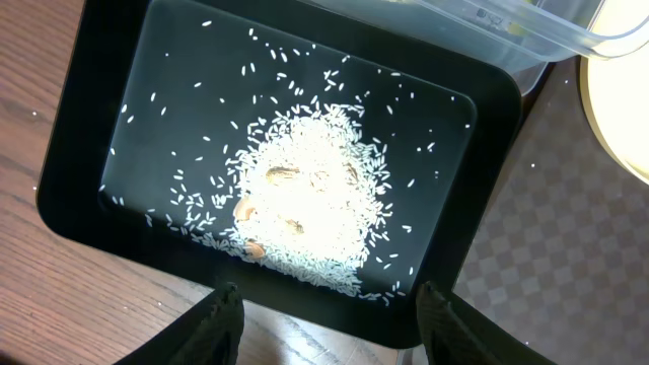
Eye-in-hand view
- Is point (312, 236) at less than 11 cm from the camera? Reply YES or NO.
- NO
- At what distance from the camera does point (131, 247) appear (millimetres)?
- Roughly 222 mm.
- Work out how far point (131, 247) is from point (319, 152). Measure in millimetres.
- My estimate is 144 mm.
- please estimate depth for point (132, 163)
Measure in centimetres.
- About 24.3 cm from the camera.
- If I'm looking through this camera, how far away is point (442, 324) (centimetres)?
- 7.1 cm.
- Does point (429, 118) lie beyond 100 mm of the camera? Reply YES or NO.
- YES
